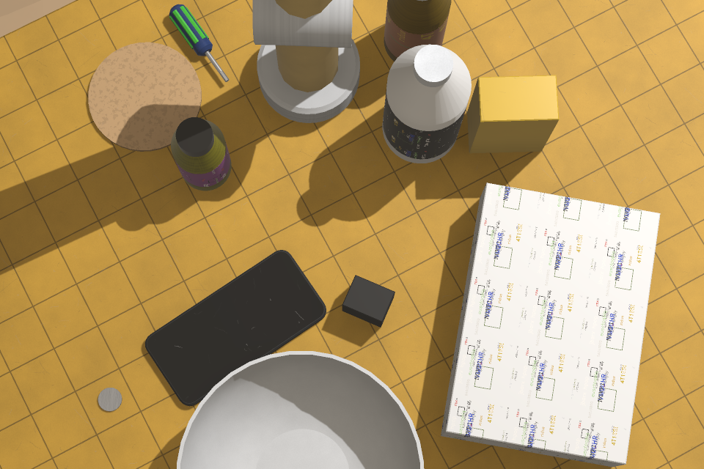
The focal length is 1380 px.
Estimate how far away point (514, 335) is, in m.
1.12
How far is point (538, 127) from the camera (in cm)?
114.1
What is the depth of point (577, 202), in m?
1.15
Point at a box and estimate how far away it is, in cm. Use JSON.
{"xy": [551, 325], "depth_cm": 112.7}
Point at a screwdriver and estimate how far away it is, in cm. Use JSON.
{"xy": [193, 34], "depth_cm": 121.7}
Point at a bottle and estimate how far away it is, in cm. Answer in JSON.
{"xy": [425, 102], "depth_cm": 107.9}
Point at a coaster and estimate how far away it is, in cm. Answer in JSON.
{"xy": [144, 95], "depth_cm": 121.9}
